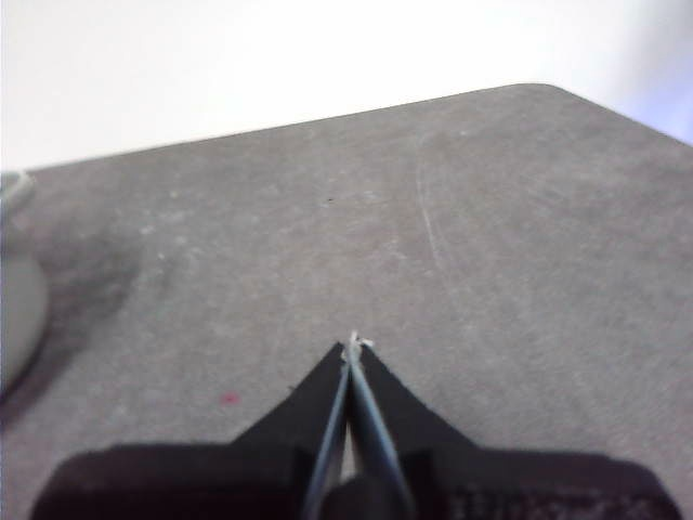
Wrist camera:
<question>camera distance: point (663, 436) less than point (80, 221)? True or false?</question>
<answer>True.</answer>
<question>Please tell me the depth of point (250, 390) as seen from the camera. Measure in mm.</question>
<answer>Approximately 288 millimeters.</answer>
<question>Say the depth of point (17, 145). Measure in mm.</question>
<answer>Approximately 682 millimeters.</answer>
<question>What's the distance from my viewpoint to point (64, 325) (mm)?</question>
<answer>Approximately 368 millimeters.</answer>
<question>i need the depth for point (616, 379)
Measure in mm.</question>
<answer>Approximately 261 millimeters.</answer>
